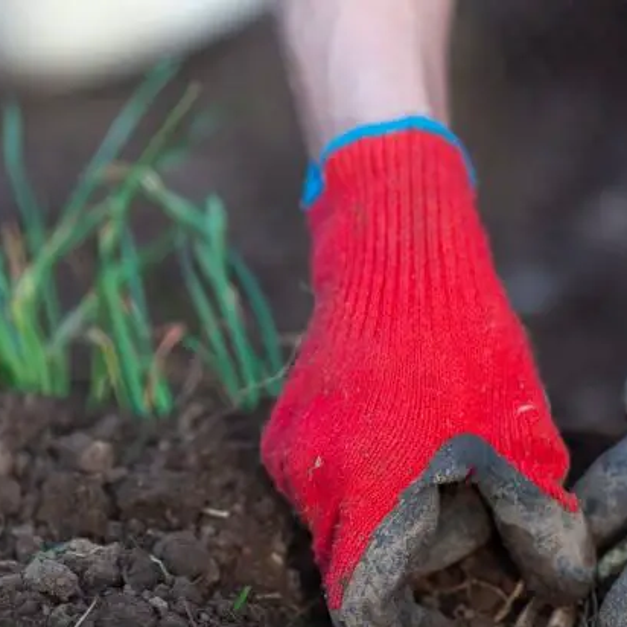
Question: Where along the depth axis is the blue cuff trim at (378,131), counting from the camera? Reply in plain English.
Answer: In camera coordinates, the blue cuff trim at (378,131) has a depth of 705 mm.

